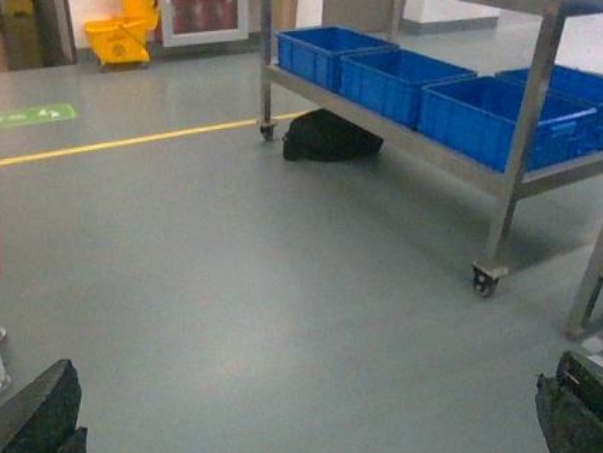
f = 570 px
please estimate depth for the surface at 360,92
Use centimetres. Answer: about 220.5 cm
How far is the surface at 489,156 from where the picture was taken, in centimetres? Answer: about 174.3 cm
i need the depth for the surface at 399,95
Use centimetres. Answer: about 201.8 cm
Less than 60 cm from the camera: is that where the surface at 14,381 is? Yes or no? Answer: no
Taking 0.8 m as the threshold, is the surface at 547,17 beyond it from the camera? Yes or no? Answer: yes
